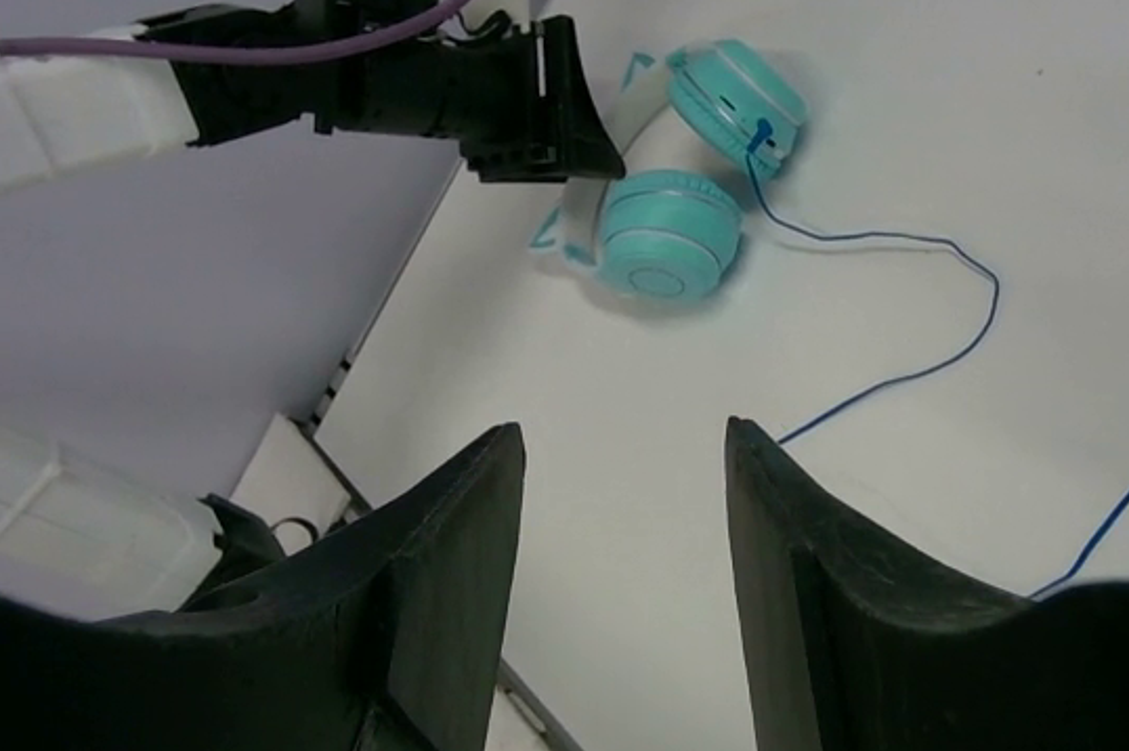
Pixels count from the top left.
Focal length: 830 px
1. Grasp planning: width of the ear cups at (670, 231) in centimeters?
~8.3 centimetres
2. What's the camera depth reading for the ear cups at (670, 231) in centimeters?
~44.8 centimetres
